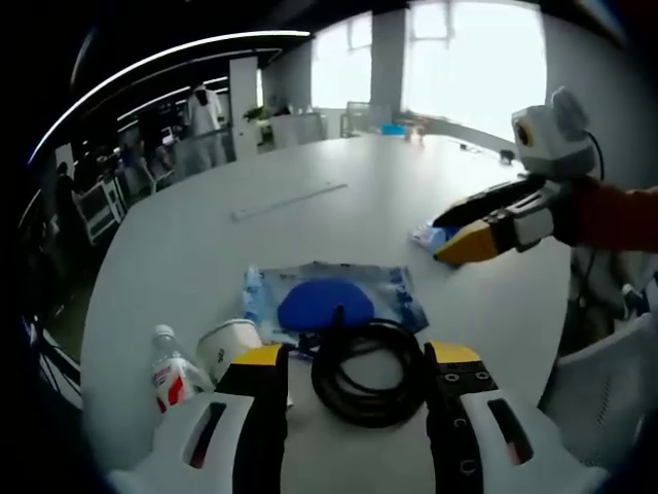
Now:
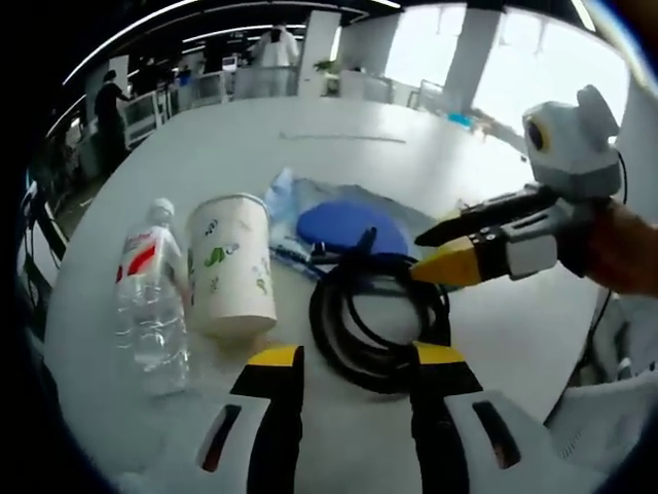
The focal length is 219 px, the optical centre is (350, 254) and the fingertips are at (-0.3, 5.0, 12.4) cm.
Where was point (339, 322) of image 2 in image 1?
[338, 387]
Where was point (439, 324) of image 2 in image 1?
[414, 361]
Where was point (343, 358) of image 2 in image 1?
[347, 410]
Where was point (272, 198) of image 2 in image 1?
[249, 298]
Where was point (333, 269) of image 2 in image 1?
[320, 347]
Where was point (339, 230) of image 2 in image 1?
[314, 311]
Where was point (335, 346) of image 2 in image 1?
[340, 404]
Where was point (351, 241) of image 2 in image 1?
[326, 320]
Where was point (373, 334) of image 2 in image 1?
[367, 389]
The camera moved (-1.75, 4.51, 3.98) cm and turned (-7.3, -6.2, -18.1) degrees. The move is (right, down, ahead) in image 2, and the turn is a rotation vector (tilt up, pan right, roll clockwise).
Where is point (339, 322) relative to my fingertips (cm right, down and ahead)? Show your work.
In image 1: (338, 387)
Lens distortion: too large to triangulate
Depth: about 14.9 cm
Right of the camera: about -0.7 cm
Down from the camera: about 4.8 cm
From the fingertips = (right, down, depth) - fingertips = (-0.7, 4.8, 14.9) - (-0.3, 5.0, 12.4) = (-0.4, -0.2, 2.5) cm
Would the fingertips close on that exact spot? no
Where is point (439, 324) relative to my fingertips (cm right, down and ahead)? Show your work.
In image 1: (414, 361)
Lens distortion: too large to triangulate
Depth: about 15.9 cm
Right of the camera: about 7.1 cm
Down from the camera: about 5.6 cm
From the fingertips = (right, down, depth) - fingertips = (7.1, 5.6, 15.9) - (-0.3, 5.0, 12.4) = (7.4, 0.6, 3.5) cm
Would the fingertips close on that exact spot? no
